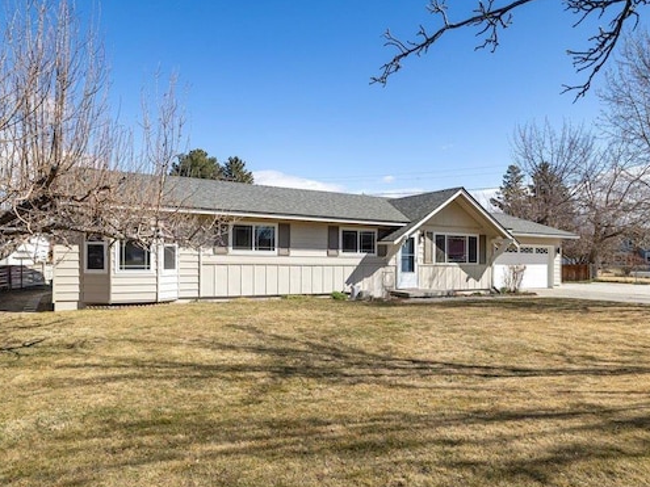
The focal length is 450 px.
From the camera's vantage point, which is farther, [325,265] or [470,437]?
[325,265]

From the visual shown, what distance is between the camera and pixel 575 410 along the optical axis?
5.07 meters

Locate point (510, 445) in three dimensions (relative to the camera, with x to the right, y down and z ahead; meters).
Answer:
(1.68, 1.84, 4.08)

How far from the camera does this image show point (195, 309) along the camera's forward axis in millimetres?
12714

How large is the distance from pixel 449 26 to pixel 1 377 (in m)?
7.17

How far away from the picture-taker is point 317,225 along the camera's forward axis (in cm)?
1658

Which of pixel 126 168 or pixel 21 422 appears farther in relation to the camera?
pixel 126 168

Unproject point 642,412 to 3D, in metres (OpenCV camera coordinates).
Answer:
(3.48, 1.87, 5.00)

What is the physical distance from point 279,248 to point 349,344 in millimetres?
7622

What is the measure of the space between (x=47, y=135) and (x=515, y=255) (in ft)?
71.4

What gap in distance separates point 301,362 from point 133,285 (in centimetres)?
795

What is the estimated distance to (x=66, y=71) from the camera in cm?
562

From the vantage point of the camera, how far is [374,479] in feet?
11.2

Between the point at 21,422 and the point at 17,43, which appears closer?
the point at 21,422

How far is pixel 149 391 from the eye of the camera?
5647mm

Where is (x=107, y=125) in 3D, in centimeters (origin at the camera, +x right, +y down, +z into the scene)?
(-347, -187, 702)

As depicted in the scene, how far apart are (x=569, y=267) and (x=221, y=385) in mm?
33020

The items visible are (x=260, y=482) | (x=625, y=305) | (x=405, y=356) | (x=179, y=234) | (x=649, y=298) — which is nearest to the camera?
(x=260, y=482)

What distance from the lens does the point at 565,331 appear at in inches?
413

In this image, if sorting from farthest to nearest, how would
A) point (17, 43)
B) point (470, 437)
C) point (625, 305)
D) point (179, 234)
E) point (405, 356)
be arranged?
point (625, 305)
point (179, 234)
point (405, 356)
point (17, 43)
point (470, 437)

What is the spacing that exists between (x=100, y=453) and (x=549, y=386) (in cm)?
550

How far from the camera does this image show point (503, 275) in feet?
71.2

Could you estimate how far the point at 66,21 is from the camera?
18.9 feet
